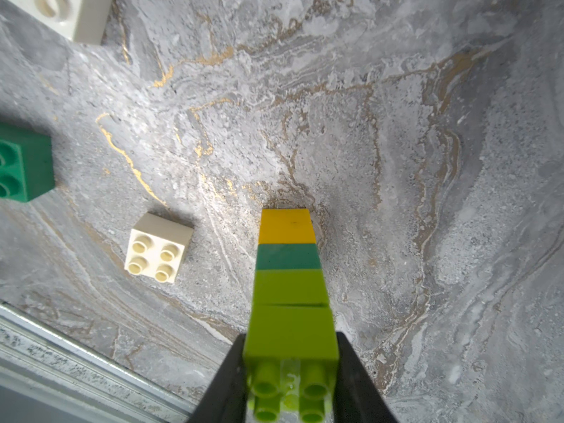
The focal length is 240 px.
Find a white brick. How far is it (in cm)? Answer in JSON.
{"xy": [159, 247], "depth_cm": 14.7}
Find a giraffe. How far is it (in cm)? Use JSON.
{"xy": [289, 283], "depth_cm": 10.7}
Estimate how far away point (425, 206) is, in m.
0.171
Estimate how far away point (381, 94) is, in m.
0.137
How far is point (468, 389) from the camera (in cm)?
28.4
